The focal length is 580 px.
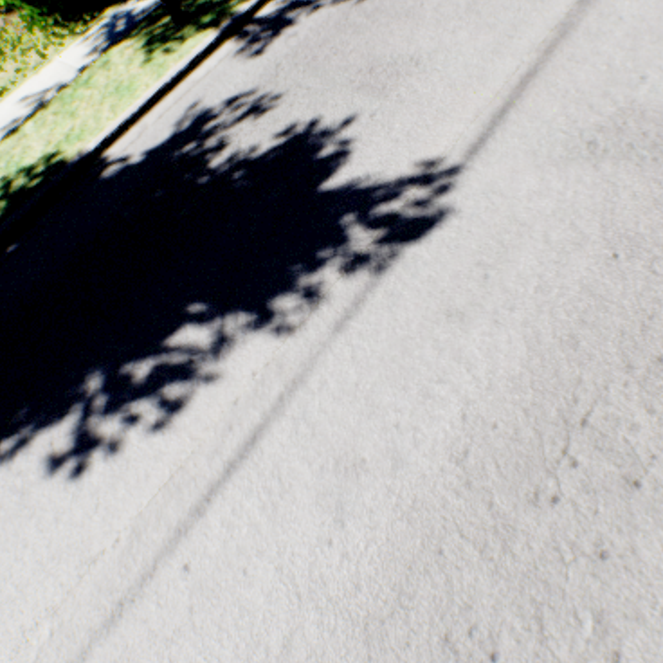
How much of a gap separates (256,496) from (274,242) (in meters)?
2.24

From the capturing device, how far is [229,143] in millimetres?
6303

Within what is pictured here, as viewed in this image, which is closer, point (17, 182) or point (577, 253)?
point (577, 253)

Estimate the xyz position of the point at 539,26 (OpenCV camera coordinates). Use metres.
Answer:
(2.07, -3.04, 5.31)

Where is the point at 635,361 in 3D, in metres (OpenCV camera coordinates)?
(1.86, 0.16, 3.48)

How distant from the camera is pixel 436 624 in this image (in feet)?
10.7

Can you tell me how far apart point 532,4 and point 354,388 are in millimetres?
4446

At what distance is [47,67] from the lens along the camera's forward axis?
363 inches

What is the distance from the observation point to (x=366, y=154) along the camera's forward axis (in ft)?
17.5

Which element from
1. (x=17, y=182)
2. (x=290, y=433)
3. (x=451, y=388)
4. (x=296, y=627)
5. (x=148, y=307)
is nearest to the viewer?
(x=296, y=627)

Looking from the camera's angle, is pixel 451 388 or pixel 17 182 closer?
pixel 451 388

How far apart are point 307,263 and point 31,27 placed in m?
8.75

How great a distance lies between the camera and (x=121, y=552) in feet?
13.9

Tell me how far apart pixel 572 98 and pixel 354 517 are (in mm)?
3824

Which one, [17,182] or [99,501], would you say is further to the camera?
[17,182]

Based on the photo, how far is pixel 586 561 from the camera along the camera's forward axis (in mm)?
3114

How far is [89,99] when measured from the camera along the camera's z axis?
7976 millimetres

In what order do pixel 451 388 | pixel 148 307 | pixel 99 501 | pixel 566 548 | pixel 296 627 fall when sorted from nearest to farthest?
pixel 566 548, pixel 296 627, pixel 451 388, pixel 99 501, pixel 148 307

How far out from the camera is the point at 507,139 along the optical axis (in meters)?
4.75

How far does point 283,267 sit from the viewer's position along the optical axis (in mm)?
5004

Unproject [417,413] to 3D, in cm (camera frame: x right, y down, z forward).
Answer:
(57, 52, 387)

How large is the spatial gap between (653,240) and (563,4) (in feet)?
10.1

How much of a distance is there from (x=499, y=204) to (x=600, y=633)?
2887 mm
